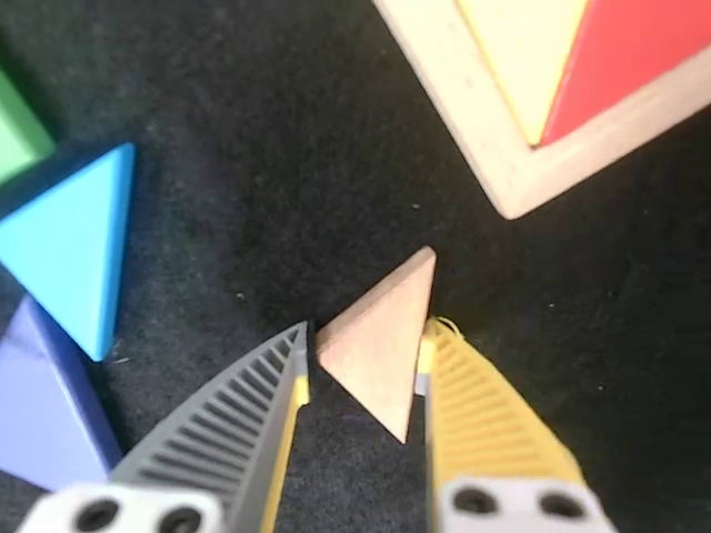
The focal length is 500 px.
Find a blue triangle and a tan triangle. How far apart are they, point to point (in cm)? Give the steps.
Blue triangle: pixel (72, 243), depth: about 9.6 cm
Tan triangle: pixel (377, 345), depth: about 11.2 cm
Gap across the image: about 6.3 cm
Depth gap = 11.2 - 9.6 = 1.6 cm
Distance = sqrt(gap across the image^2 + depth gap^2) = sqrt(6.3^2 + 1.6^2) = 6.5 cm
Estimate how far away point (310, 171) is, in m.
0.10
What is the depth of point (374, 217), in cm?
10.3
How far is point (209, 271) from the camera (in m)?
0.11
